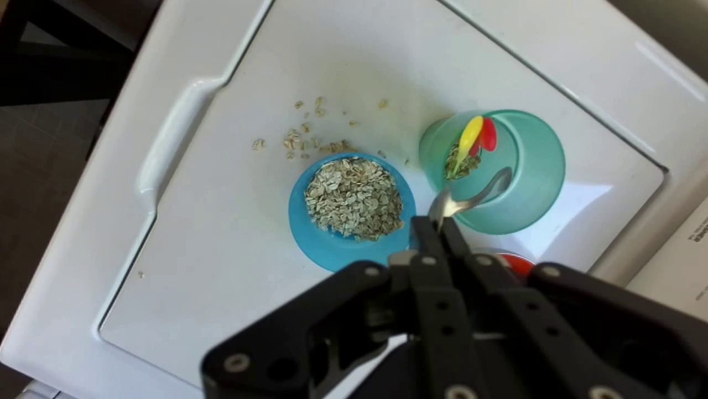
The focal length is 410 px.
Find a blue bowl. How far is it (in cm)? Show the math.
Pixel: (333, 251)
Edges: (288, 219), (414, 201)
Size in the image = sqrt((414 - 288)^2 + (219 - 201)^2) = 127 px
Actual size: about 12.1 cm
Distance = focal length * actual size / size in the image = 410 * 12.1 / 127 = 39.1 cm
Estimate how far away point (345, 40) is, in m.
0.387
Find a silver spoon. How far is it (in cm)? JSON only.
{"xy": [441, 212], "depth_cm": 17.5}
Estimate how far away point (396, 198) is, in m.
0.407
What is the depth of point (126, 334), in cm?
47.3
